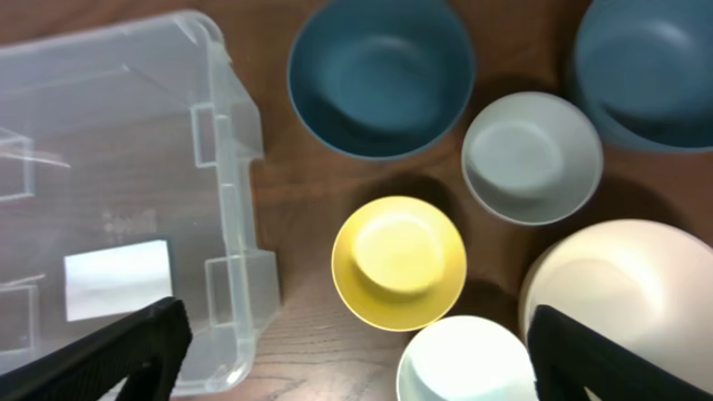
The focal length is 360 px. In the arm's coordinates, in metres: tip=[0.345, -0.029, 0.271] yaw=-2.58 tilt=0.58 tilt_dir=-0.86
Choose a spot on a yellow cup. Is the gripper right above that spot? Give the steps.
Yellow cup: at (399, 265)
Going straight down, the gripper lands at: (382, 273)
Offset right in the image ≈ 0.016 m
Offset up in the image ≈ 0.007 m
Image right, in the arm's axes = (cos(yaw), sin(yaw)) = (cos(-2.58), sin(-2.58)) = (-0.846, -0.533)
Image up, in the arm's axes = (-sin(yaw), cos(yaw)) = (0.533, -0.846)
Move = offset right × image right + offset up × image up = 0.016 × (-0.846, -0.533) + 0.007 × (0.533, -0.846) = (-0.010, -0.014) m
New position = tip + move = (0.345, -0.029) + (-0.010, -0.014) = (0.335, -0.043) m
Distance to move = √((-0.010)² + (-0.014)²) = 0.017 m
Lined up (within 0.02 m)? 0.017 < 0.02, so yes
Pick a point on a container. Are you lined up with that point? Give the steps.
Container: at (132, 137)
Going straight down, the gripper lands at: (382, 273)
Offset right in the image ≈ -0.281 m
Offset up in the image ≈ 0.148 m
Image right, in the arm's axes = (cos(yaw), sin(yaw)) = (cos(-2.58), sin(-2.58)) = (-0.846, -0.533)
Image up, in the arm's axes = (-sin(yaw), cos(yaw)) = (0.533, -0.846)
Move = offset right × image right + offset up × image up = -0.281 × (-0.846, -0.533) + 0.148 × (0.533, -0.846) = (0.317, 0.025) m
New position = tip + move = (0.345, -0.029) + (0.317, 0.025) = (0.662, -0.004) m
Distance to move = √(0.317² + 0.025²) = 0.318 m
Lined up (within 0.02 m)? 0.318 ≥ 0.02, so no
